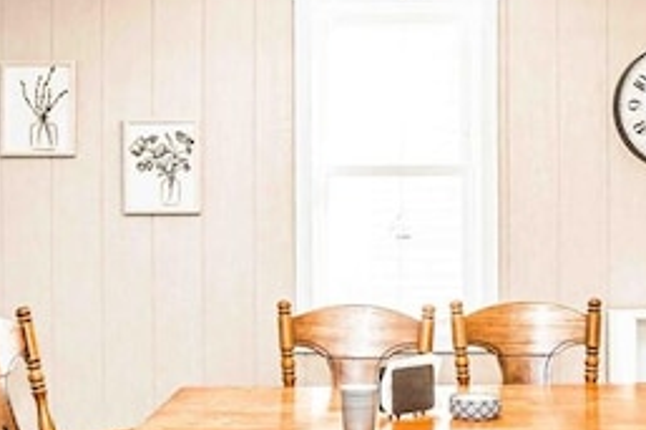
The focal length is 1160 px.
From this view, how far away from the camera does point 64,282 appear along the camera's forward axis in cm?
495

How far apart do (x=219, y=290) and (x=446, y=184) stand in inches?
41.6

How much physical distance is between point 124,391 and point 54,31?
1.53 metres

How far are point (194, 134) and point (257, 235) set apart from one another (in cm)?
50

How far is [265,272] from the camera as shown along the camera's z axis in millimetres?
4926

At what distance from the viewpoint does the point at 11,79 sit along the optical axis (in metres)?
4.99

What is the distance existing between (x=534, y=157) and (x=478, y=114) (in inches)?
11.7

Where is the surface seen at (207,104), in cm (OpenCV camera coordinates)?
(-48, -46, 497)

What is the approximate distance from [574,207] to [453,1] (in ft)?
3.29

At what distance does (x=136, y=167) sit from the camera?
16.3 feet

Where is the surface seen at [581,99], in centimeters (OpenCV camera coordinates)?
(110, -49, 496)

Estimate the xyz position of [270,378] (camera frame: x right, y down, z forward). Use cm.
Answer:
(-22, 69, 489)

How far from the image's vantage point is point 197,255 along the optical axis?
4.94 metres

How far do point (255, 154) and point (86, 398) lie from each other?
1259 mm

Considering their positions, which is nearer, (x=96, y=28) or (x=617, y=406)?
(x=617, y=406)

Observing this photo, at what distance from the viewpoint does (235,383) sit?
4.89m

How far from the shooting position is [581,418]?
2.81m

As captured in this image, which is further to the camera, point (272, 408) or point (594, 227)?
point (594, 227)

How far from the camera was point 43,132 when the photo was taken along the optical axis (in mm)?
4964

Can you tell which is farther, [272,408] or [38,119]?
[38,119]

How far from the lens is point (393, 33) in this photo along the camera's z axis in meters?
4.99
